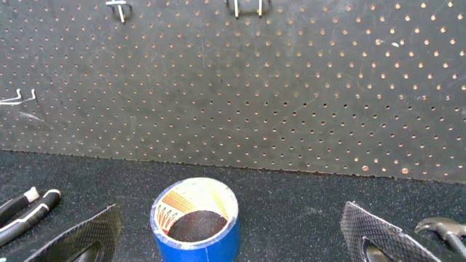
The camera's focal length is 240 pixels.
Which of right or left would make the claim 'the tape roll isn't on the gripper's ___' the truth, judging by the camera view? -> Right.
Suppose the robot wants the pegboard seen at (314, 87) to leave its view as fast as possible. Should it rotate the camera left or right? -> Left.
